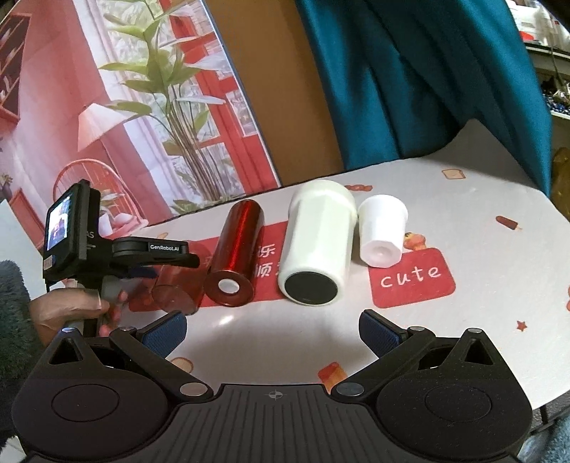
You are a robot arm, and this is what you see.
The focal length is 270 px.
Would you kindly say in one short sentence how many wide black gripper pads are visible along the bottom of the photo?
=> There are two wide black gripper pads.
The spot at pixel 251,100 is how far from the camera in mm? Reply in plain English.
=> The depth is 660 millimeters.
Distance of the tabletop located at 463,221 from camera < 700 millimeters?
=> yep
Tell me which of the glossy red metal cylinder located at 237,249 and the spot at pixel 457,161 sits nearer to the lens. Reply in plain English.
=> It looks like the glossy red metal cylinder located at 237,249 is nearer.
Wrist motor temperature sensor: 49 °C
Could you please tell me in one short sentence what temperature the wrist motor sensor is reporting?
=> The wrist motor sensor is reporting 49 °C.
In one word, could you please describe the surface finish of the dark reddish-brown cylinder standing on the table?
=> Glossy
Compare the depth of the spot at pixel 225,170 and the spot at pixel 382,106; which is closer to the camera? Reply in plain English.
=> The spot at pixel 382,106 is nearer the lens.
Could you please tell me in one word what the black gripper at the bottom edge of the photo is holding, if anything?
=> Nothing
